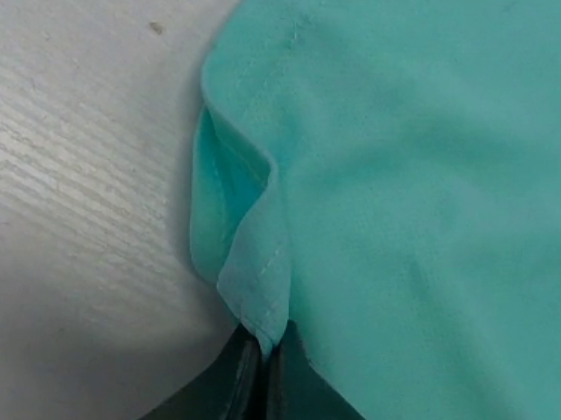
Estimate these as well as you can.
Measure the spot at pixel column 24, row 283 to the hem at pixel column 250, row 256, straight line.
(1) 0.052 m
(2) 0.005 m
(3) 0.011 m
(4) 0.024 m
(1) 0.052 m
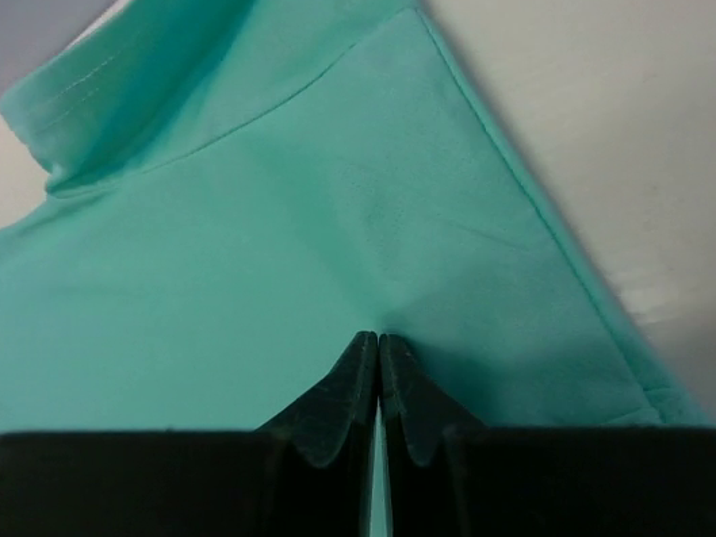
Measure the mint cloth at pixel column 288, row 206 to the spot at pixel column 661, row 249, straight line.
(1) 0.113 m
(2) 0.159 m
(1) 0.113 m
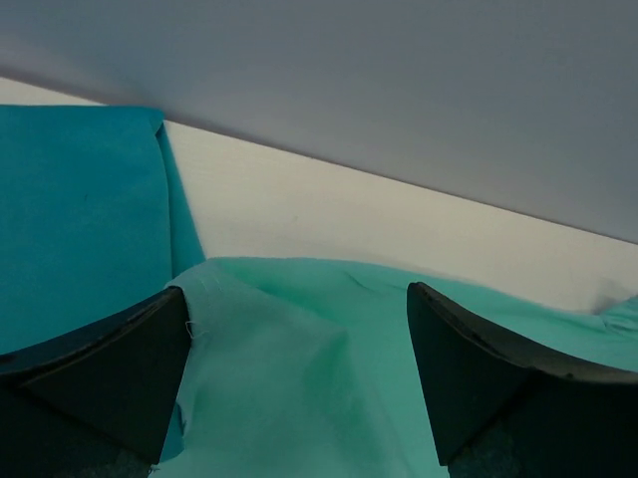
Measure the spot at pixel column 632, row 148 to the teal-blue shirt at pixel column 81, row 220, straight line.
(1) 0.352 m
(2) 0.222 m
(3) 0.559 m
(4) 0.140 m
(1) 0.352 m
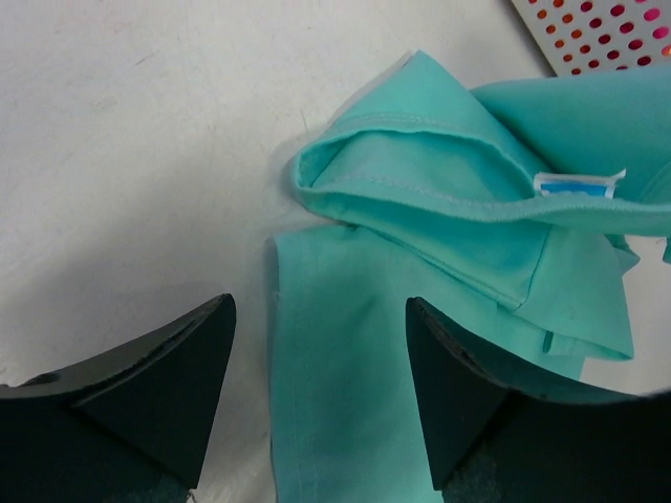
Measure the spot at pixel column 297, row 109 to the single blue-and-white neck tag at pixel column 577, row 184, straight line.
(1) 0.088 m
(2) 0.297 m
(3) 0.198 m
(4) 0.132 m
(4) 0.132 m
